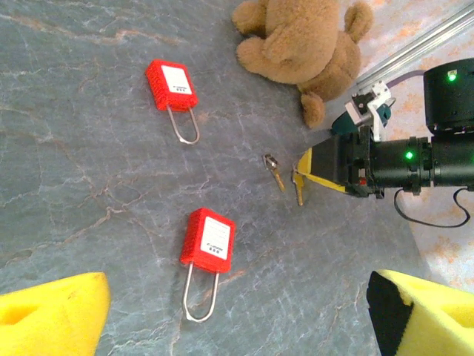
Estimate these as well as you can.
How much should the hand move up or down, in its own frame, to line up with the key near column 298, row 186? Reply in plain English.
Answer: The gripper's vertical error to the key near column 298, row 186, expressed in its own frame, is 10.9 cm down.
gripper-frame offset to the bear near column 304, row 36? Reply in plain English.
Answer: Using the gripper's own axes, the move from the fingertips to the bear near column 304, row 36 is 8.3 cm to the right, 7.4 cm up and 34.1 cm forward.
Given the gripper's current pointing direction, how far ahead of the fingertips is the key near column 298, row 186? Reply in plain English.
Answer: Depth-wise, along the approach, the key near column 298, row 186 lies in front of the fingers by 28.2 cm.
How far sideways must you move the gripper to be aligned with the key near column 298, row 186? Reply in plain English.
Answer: Taken left-right from the claw, the key near column 298, row 186 is located 8.2 cm to the right.
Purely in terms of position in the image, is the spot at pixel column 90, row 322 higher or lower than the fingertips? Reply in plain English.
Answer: In the image, the spot at pixel column 90, row 322 appears lower than the fingertips.
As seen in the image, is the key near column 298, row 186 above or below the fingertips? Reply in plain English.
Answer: In the image, the key near column 298, row 186 is above the fingertips.
